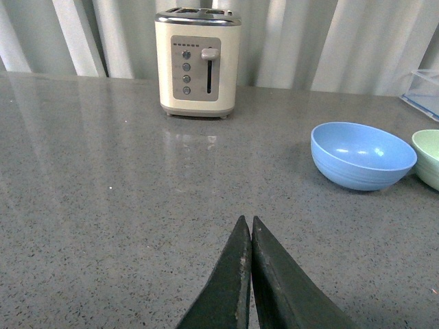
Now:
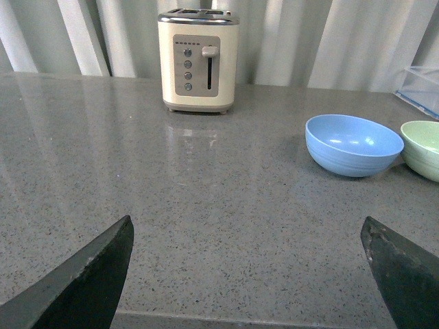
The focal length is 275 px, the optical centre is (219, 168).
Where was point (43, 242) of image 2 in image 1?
[24, 265]
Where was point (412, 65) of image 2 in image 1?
[419, 68]
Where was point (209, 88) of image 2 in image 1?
[209, 92]
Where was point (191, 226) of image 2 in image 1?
[187, 247]
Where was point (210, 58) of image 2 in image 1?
[210, 61]
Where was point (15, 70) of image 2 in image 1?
[8, 69]
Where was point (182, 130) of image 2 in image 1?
[180, 136]
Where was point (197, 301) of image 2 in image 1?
out of view
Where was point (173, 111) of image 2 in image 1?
[170, 115]
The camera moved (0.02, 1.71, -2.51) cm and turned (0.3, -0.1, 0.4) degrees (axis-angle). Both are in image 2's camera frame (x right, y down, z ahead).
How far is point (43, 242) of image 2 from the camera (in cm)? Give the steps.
Match in image 1: (24, 265)
Lens distortion: small
Without the rotation = (24, 265) rotated by (-0.3, 0.1, -0.4) degrees = (25, 268)
Shift in y = 268 - 242 = 26 px
Pixels from centre = 268 - 168 = 100 px
Depth = (focal length × move down - pixels from centre × move ahead) / shift = (275 × 1.71 - 100 × (-2.51)) / 26 = (470.25 - (-251)) / 26 = 721.25 / 26 = 27.7 cm
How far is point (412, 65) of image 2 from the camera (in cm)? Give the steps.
Match in image 1: (419, 68)
Lens distortion: small
Without the rotation = (419, 68) rotated by (-0.3, 0.1, -0.4) degrees = (419, 68)
Shift in x = 419 - 412 = 7 px, too small to triangulate
Depth by eye ≈ 74.7 cm
